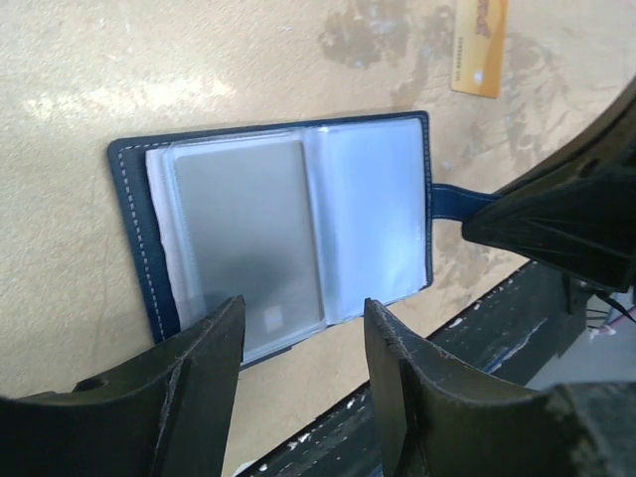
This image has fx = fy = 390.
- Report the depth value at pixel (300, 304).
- 6.9 in.
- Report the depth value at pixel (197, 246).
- 5.6 in.
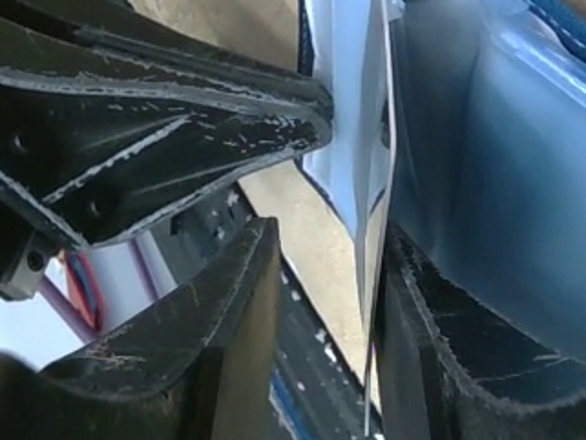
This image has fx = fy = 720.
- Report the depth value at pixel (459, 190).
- 5.4 in.
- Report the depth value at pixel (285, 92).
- 7.1 in.
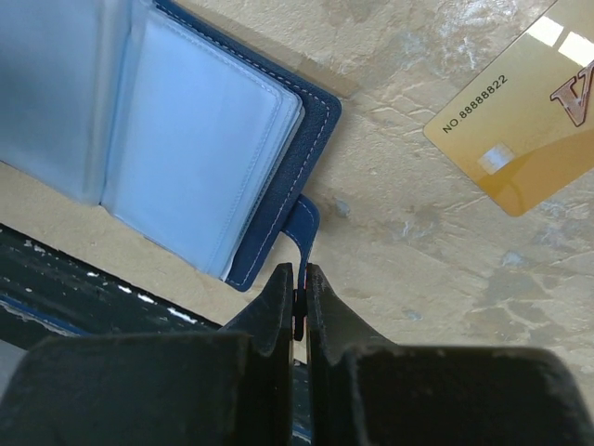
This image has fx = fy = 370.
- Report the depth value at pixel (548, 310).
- 6.5 in.
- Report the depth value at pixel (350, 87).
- 5.1 in.
